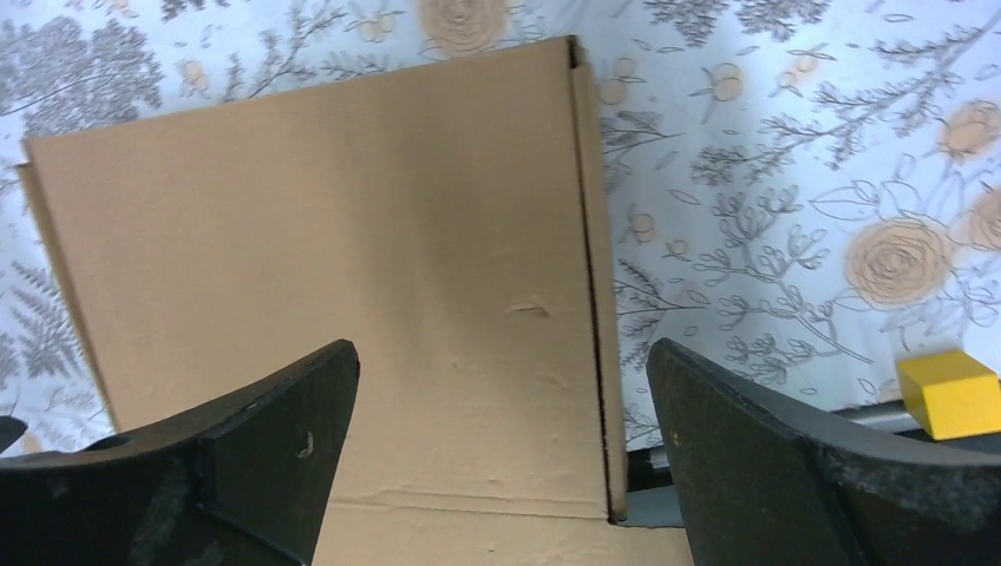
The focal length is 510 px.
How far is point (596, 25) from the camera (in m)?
0.22
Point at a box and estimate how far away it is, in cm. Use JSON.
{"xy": [370, 211], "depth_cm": 19.9}
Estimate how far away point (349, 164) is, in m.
0.20
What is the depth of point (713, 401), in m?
0.10
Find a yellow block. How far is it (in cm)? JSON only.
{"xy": [950, 388], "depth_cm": 20.2}
